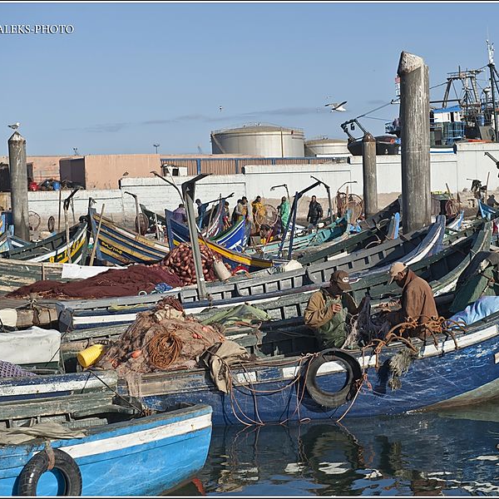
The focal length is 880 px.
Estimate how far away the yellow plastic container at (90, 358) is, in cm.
1107.4
